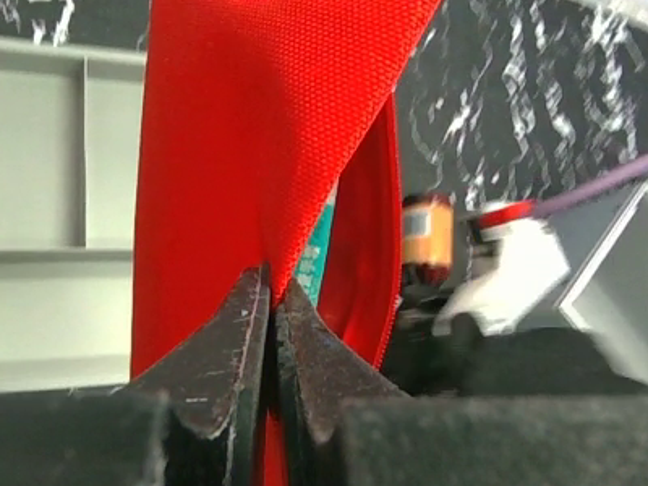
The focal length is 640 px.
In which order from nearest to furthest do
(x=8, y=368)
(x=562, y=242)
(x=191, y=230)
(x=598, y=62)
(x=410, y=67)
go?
1. (x=191, y=230)
2. (x=8, y=368)
3. (x=562, y=242)
4. (x=410, y=67)
5. (x=598, y=62)

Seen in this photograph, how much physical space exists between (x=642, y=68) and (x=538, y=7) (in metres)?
0.16

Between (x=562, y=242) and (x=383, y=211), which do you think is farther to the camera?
(x=562, y=242)

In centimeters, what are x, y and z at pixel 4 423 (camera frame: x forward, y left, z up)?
(3.2, 1.7, -0.9)

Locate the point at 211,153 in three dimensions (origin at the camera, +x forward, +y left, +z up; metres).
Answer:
(0.147, 0.026, 0.021)

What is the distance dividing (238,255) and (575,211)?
51.6 cm

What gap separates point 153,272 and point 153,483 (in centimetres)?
13.7

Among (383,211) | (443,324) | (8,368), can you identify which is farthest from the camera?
(8,368)

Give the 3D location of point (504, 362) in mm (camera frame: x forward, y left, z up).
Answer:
(259, -71, -47)

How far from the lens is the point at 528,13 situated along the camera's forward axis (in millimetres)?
703

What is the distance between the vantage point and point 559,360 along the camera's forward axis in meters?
0.25

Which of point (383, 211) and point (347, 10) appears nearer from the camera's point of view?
point (347, 10)

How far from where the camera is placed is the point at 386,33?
0.393 ft

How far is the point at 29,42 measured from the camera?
0.42 m

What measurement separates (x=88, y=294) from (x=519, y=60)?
500mm

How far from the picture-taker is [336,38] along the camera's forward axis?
0.12 m

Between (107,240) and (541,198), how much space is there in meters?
0.42

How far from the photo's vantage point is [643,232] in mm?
570

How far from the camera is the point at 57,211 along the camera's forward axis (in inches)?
17.17

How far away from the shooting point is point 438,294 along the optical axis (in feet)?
1.19

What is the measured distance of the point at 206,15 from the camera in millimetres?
146

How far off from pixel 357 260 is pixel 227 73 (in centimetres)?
7.1

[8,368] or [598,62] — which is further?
[598,62]
